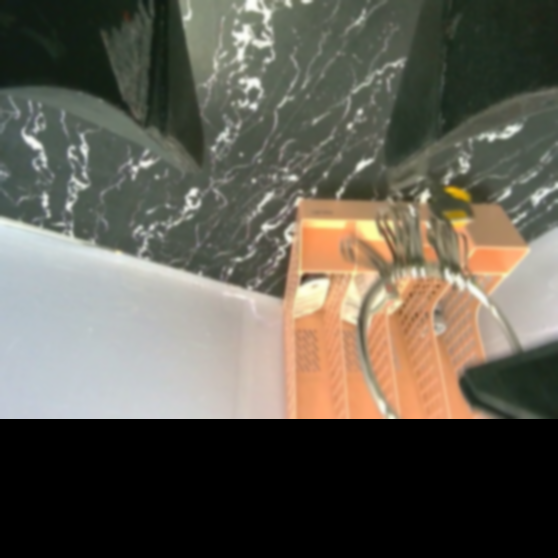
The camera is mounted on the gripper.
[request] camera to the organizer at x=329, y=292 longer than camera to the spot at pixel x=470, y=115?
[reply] yes
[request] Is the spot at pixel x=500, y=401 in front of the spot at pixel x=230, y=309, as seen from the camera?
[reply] yes
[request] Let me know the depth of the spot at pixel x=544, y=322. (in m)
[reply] approximately 0.611 metres
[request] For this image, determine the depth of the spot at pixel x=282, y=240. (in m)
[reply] approximately 0.612 metres
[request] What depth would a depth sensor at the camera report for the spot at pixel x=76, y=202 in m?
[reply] approximately 0.529 metres
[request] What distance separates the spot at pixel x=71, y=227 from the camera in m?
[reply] approximately 0.570 metres
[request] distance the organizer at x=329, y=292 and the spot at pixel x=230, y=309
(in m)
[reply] approximately 0.195 metres
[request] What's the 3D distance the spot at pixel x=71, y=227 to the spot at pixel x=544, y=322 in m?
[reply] approximately 0.804 metres
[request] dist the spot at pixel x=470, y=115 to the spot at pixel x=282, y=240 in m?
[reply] approximately 0.532 metres
